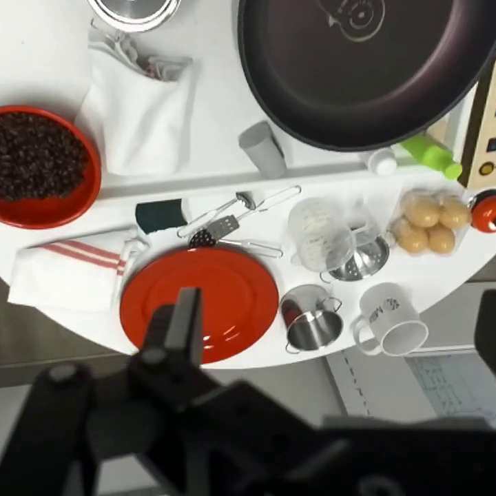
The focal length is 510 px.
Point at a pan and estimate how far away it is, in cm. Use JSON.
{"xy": [362, 66], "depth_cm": 63.0}
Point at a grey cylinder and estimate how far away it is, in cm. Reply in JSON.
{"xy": [258, 143], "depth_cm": 63.9}
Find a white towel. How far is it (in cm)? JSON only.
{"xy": [68, 273], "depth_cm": 71.1}
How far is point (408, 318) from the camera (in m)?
0.77
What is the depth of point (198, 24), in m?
0.58
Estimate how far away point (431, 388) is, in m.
1.58
